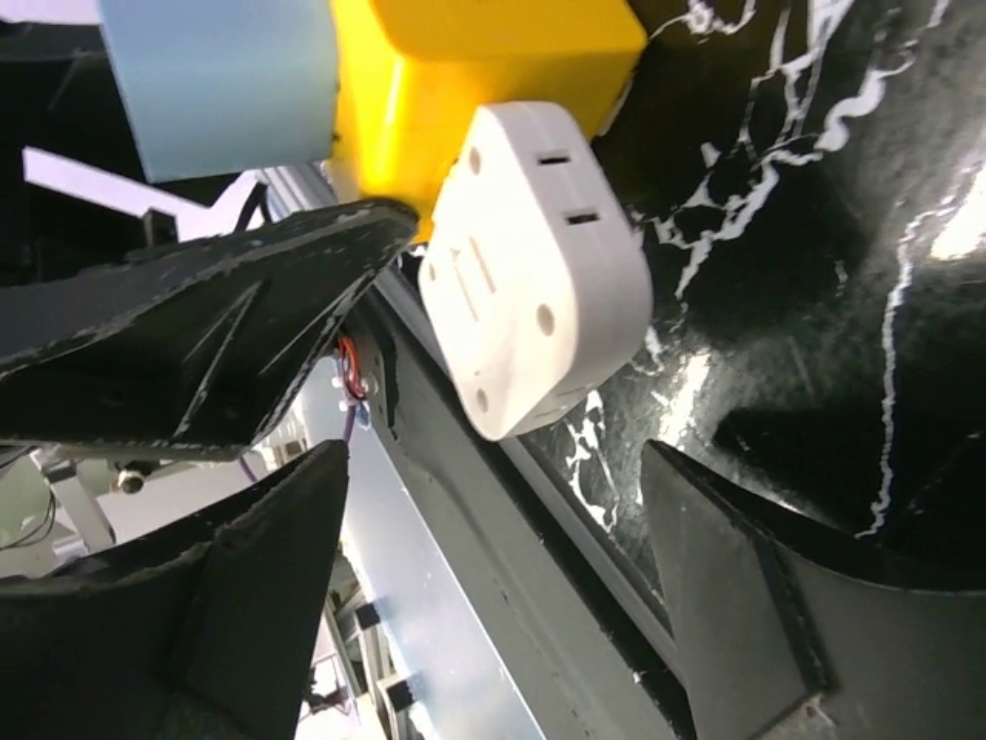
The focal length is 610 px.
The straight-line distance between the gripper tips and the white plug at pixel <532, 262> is 2 inches.
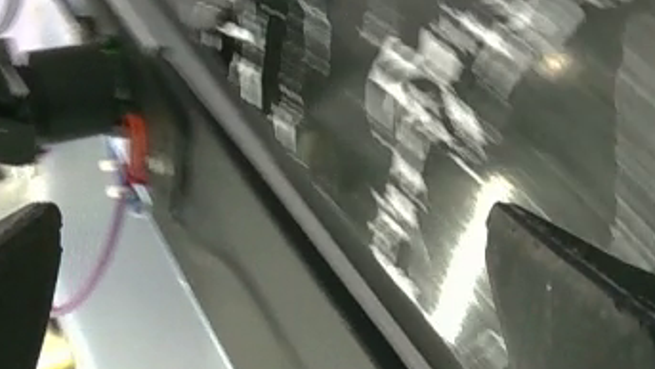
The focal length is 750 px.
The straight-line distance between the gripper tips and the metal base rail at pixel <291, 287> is 8 inches.
